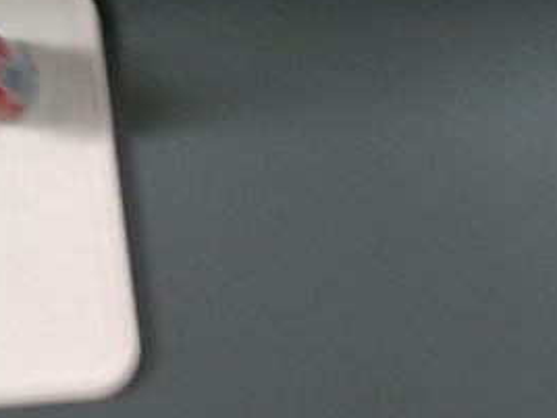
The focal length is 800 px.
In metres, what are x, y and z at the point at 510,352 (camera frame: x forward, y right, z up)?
(0.490, 0.146, -0.090)

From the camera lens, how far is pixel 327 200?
50.8cm

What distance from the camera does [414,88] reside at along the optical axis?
0.502m

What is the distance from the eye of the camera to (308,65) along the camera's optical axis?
511 mm

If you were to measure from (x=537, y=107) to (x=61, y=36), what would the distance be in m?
0.299

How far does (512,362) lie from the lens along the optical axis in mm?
490

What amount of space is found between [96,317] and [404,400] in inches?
8.10

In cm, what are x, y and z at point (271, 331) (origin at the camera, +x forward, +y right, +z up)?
(51.1, -0.4, -7.9)

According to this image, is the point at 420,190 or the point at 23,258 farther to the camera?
the point at 23,258

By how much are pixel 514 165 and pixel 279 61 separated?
15.9 centimetres

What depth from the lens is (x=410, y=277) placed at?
0.500 metres

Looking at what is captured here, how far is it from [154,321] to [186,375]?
0.040 metres

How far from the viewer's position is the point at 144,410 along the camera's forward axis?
52.1 cm

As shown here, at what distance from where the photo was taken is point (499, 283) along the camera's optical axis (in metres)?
0.492

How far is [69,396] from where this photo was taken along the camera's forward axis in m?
0.527

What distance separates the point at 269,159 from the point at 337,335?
119 mm

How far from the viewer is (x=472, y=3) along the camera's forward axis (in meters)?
0.498

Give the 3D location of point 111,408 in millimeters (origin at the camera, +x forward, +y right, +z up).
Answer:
(524, -110, -131)

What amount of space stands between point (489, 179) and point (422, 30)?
0.327 ft
